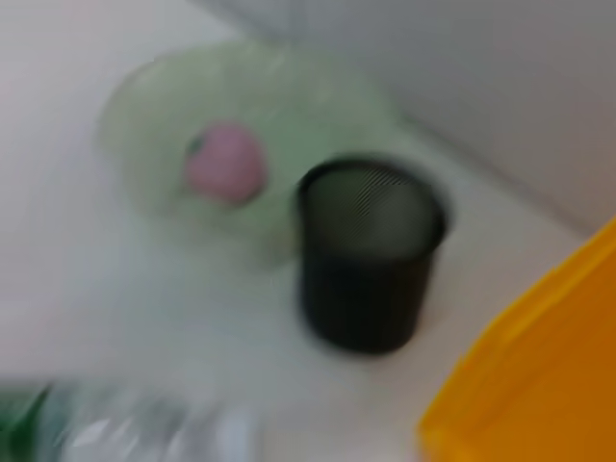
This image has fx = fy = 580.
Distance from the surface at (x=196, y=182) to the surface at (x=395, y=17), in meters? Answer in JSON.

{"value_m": 0.214}

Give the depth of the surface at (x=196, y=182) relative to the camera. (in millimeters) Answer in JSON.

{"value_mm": 395}

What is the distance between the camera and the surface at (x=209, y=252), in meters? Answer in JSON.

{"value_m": 0.411}

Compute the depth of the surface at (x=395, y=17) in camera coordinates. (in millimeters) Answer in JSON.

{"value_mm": 472}

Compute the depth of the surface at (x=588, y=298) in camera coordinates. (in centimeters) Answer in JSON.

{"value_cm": 30.8}

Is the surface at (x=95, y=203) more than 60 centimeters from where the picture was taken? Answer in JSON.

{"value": false}

